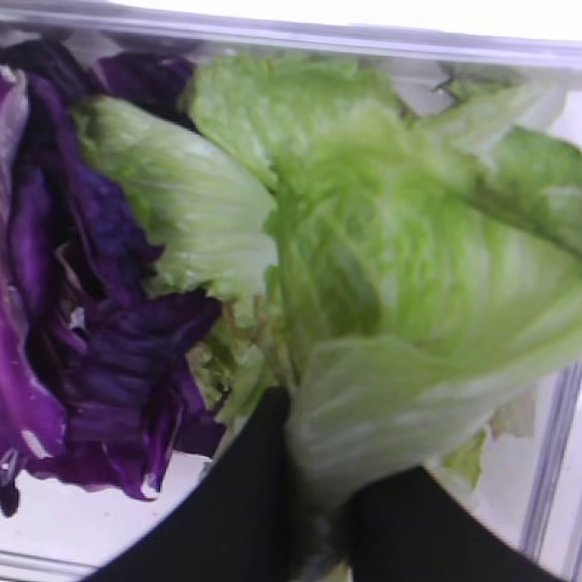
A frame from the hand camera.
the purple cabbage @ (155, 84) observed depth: 14.4 cm.
